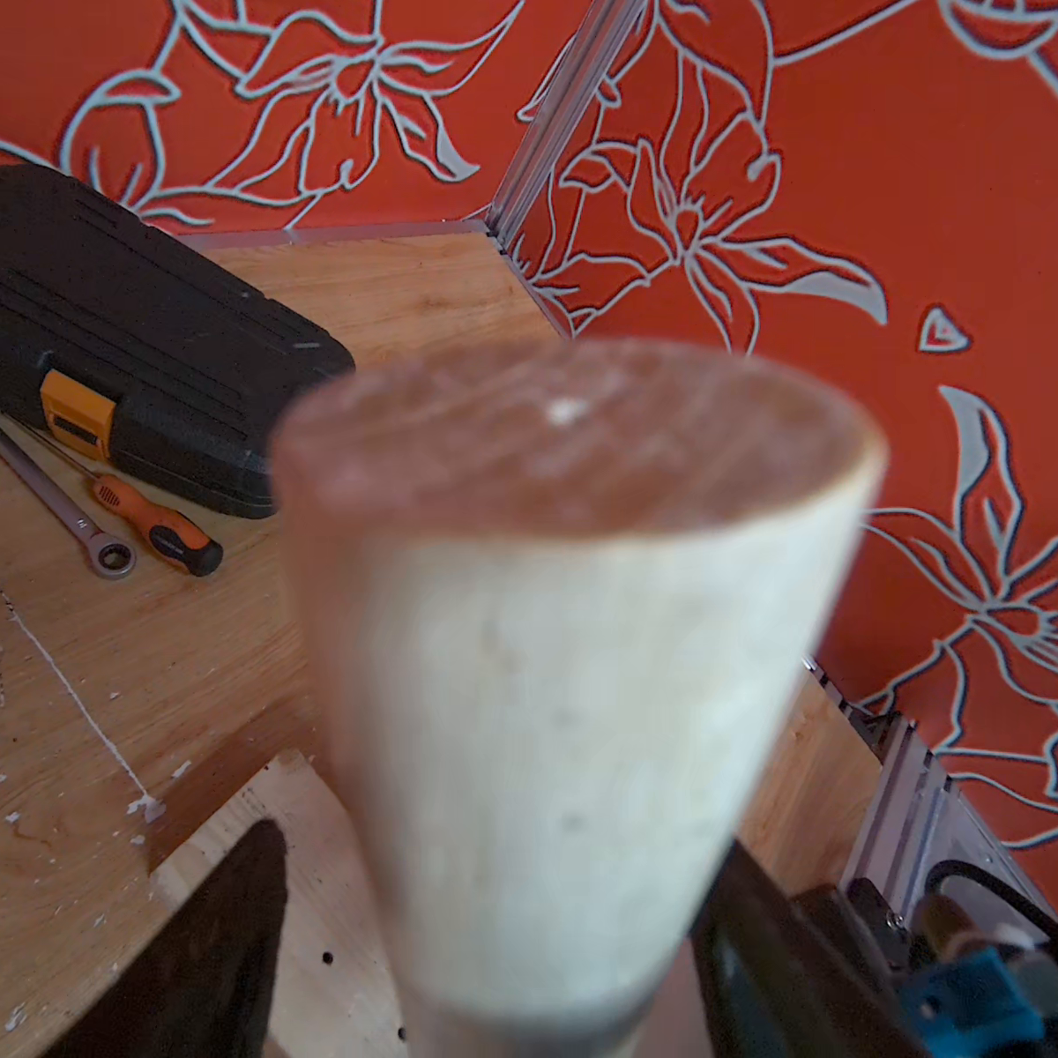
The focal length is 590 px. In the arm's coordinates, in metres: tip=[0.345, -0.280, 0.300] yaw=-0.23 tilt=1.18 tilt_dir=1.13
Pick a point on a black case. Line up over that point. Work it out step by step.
Black case: pixel (27, 280)
Spot straight below the gripper: (231, 949)
Error right in the picture ≈ -0.195 m
Error up in the picture ≈ 0.287 m
Picture right, in the arm's axes = (cos(yaw), sin(yaw)) = (cos(-0.23), sin(-0.23)) = (0.974, -0.228)
Picture up, in the arm's axes = (-sin(yaw), cos(yaw)) = (0.228, 0.974)
Move = error right × picture right + error up × picture up = -0.195 × (0.974, -0.228) + 0.287 × (0.228, 0.974) = (-0.124, 0.324) m
Goal = tip + move = (0.345, -0.280) + (-0.124, 0.324) = (0.221, 0.044) m
Length of the move = √((-0.124)² + 0.324²) = 0.347 m
Lined up to begin with (within 0.02 m)? 0.347 ≥ 0.02, so no
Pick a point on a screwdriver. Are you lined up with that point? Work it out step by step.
Screwdriver: pixel (168, 531)
Spot straight below the gripper: (231, 949)
Error right in the picture ≈ -0.086 m
Error up in the picture ≈ 0.189 m
Picture right, in the arm's axes = (cos(yaw), sin(yaw)) = (cos(-0.23), sin(-0.23)) = (0.974, -0.228)
Picture up, in the arm's axes = (-sin(yaw), cos(yaw)) = (0.228, 0.974)
Move = error right × picture right + error up × picture up = -0.086 × (0.974, -0.228) + 0.189 × (0.228, 0.974) = (-0.041, 0.204) m
Goal = tip + move = (0.345, -0.280) + (-0.041, 0.204) = (0.304, -0.076) m
Length of the move = √((-0.041)² + 0.204²) = 0.208 m
Lined up (within 0.02 m)? 0.208 ≥ 0.02, so no
